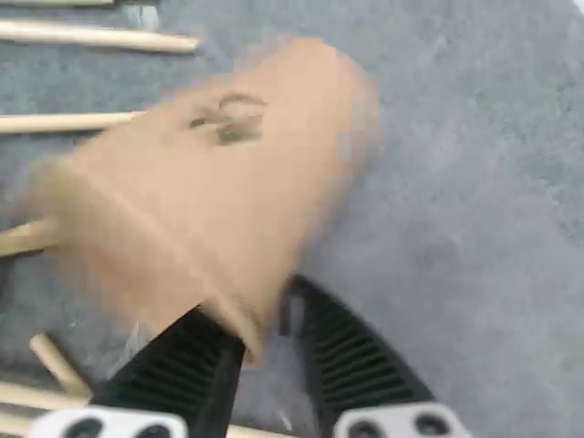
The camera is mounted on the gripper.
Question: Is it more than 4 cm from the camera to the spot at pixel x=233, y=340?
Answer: Yes.

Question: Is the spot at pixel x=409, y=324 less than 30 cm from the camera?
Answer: Yes.

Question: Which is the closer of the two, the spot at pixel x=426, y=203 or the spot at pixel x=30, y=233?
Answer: The spot at pixel x=30, y=233.

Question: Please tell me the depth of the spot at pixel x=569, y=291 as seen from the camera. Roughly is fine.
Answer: 21 cm.

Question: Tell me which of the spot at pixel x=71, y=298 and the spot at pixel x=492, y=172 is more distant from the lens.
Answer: The spot at pixel x=492, y=172.

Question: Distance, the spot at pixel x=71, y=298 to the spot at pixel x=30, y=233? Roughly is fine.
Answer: 3 cm.

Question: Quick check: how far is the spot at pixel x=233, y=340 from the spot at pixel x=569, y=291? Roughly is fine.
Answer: 19 cm.

